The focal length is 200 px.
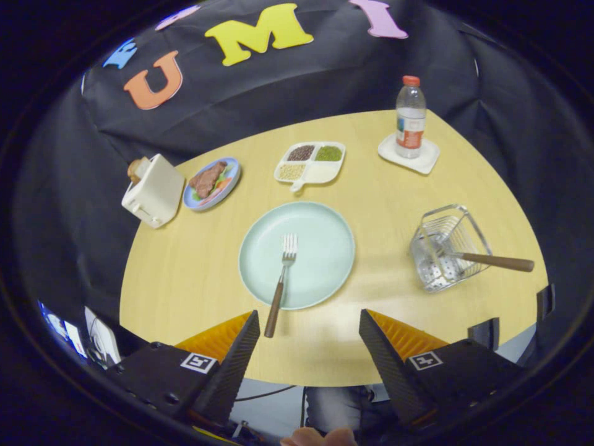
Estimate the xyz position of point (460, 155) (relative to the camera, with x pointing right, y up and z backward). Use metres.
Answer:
(0.408, 0.205, -0.349)

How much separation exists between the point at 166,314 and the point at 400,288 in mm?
494

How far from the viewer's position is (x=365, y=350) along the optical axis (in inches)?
8.30

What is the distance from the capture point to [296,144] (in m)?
0.561

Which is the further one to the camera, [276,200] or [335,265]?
[276,200]

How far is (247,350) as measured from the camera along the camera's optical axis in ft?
0.319

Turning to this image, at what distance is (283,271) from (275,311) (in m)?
0.079

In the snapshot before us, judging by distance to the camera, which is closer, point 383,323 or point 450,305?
point 383,323

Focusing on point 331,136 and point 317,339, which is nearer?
point 317,339

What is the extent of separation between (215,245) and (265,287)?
17.7 centimetres

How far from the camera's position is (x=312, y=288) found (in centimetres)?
29.0

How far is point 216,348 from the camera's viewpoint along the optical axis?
8.0cm

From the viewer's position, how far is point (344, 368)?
201 millimetres

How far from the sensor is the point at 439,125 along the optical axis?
0.438 metres

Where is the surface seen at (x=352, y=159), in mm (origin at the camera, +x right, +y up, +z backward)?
(130, 176, -445)

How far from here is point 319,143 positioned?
50.2cm

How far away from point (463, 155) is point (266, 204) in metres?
0.516
